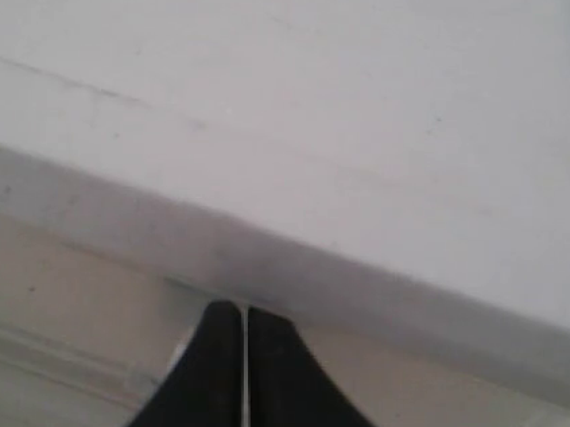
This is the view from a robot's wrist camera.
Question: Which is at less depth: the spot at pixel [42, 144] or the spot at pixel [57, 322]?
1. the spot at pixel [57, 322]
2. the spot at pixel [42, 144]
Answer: 2

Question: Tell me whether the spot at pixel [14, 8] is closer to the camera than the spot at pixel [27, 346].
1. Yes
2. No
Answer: 1

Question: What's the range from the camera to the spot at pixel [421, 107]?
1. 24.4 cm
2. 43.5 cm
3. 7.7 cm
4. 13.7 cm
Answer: 4

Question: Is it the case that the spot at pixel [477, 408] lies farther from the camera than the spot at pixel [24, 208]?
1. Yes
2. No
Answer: 1

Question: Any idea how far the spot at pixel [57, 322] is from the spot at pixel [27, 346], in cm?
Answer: 1.4 cm

